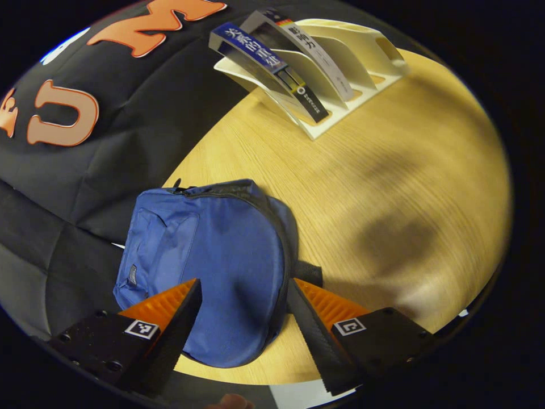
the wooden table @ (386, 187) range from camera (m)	0.19
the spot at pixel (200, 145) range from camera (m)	0.61
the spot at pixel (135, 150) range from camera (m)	0.50
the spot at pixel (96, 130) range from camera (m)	0.34
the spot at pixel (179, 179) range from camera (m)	0.58
